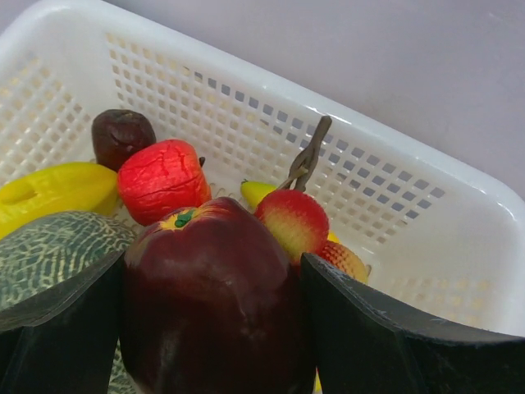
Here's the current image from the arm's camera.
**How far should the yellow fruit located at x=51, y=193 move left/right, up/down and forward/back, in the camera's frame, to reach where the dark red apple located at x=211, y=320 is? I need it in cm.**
right by 11.4 cm, then down by 4.2 cm, then back by 13.8 cm

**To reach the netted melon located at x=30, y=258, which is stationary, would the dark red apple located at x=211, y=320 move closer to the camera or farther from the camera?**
farther

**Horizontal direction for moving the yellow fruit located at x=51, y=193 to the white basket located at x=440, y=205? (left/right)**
right

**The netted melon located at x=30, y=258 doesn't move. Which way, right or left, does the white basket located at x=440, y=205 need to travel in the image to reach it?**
left

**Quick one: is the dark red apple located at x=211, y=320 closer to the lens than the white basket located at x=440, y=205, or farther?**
closer

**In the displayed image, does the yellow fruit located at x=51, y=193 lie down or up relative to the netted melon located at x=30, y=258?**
up

